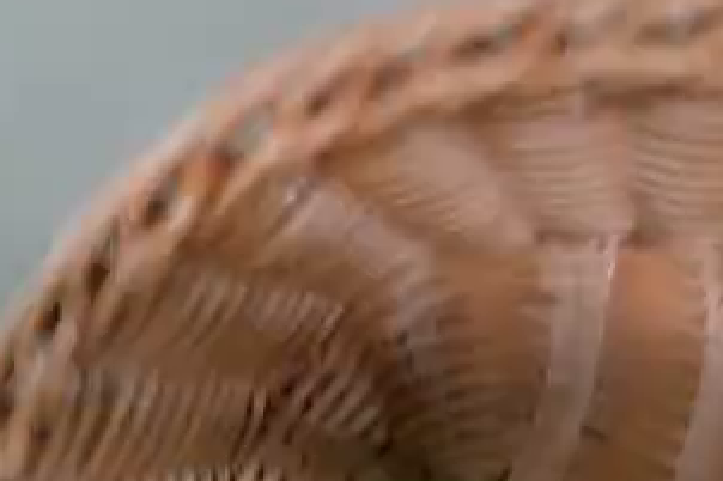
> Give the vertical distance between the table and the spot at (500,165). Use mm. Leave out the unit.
47
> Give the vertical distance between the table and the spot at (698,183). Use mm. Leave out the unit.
39
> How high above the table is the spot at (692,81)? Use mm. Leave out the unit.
68
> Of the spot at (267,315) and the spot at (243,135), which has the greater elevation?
spot at (243,135)
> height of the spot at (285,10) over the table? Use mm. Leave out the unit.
0
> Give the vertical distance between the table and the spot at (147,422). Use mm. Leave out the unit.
41
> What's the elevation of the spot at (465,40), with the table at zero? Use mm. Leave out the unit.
72
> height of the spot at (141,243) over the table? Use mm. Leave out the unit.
71
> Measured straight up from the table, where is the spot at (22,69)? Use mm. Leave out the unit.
0
